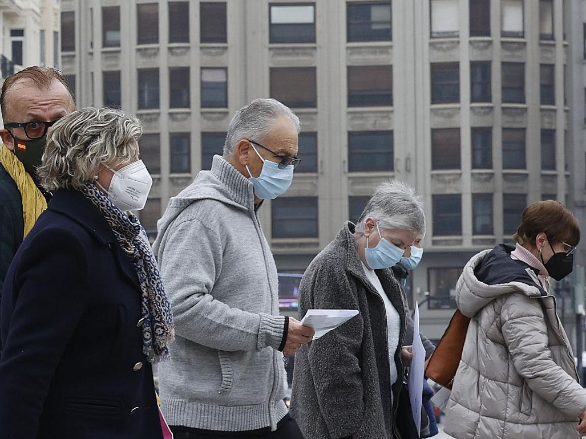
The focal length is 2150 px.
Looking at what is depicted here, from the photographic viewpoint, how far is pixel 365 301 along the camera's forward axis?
31.6ft

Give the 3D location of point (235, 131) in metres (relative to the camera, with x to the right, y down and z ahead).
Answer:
(-0.23, -0.35, 8.69)

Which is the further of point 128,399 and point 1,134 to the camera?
point 1,134

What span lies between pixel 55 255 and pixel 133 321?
32 cm

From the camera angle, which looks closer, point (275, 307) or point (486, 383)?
point (275, 307)

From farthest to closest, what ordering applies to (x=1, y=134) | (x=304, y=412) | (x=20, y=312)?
1. (x=304, y=412)
2. (x=1, y=134)
3. (x=20, y=312)

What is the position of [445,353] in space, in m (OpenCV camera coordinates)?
(0.77, 0.68, 10.80)

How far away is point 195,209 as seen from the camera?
8.13 m

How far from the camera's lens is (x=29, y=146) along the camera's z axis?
7.30 m

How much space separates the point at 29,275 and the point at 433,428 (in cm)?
527

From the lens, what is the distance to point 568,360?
402 inches

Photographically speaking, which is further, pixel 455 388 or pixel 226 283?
pixel 455 388

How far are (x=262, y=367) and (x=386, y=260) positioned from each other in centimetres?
211

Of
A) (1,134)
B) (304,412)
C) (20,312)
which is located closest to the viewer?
(20,312)

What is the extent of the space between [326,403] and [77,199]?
332 centimetres

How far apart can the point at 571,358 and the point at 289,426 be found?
95.1 inches

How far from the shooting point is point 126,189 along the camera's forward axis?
20.3 ft

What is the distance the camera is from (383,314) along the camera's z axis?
964 centimetres

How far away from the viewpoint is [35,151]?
7.29 m

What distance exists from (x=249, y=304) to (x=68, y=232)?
211cm

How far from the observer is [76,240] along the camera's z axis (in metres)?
5.92

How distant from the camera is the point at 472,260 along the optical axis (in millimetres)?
10761

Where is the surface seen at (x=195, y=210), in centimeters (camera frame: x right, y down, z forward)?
(-37, -4, 812)
